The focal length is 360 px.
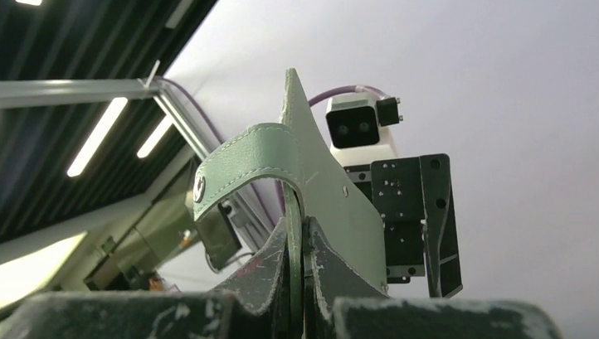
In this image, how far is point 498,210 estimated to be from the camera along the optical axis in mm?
619

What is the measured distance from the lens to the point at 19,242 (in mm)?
3617

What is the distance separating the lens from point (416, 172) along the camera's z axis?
0.906 feet

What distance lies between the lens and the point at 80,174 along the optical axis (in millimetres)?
3513

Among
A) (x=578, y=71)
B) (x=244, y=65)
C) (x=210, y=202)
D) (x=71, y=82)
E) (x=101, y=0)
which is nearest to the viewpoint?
(x=210, y=202)

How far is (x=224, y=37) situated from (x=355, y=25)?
295 millimetres

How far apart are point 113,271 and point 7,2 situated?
3845 millimetres

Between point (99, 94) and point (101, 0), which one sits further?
point (101, 0)

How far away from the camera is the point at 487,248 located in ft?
2.104

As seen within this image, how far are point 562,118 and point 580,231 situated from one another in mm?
190

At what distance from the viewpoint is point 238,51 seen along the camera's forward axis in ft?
2.546

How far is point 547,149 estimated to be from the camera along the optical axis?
1.859ft

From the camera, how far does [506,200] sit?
609mm

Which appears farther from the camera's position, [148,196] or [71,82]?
[148,196]

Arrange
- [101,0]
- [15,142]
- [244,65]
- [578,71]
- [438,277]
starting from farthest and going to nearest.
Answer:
[15,142], [101,0], [244,65], [578,71], [438,277]

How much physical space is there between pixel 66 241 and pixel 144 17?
2961mm

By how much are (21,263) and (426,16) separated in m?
4.526

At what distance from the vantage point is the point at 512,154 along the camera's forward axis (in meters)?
0.591

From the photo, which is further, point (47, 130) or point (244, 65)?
point (47, 130)

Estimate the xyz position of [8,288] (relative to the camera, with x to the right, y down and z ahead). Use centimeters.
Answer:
(-315.0, 129.7, 392.6)

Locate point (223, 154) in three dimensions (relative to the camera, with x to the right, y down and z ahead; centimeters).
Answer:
(-2.6, -0.5, 12.6)

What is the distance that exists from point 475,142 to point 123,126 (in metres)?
3.401

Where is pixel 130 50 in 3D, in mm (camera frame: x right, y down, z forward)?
(-1176, -831, 2532)
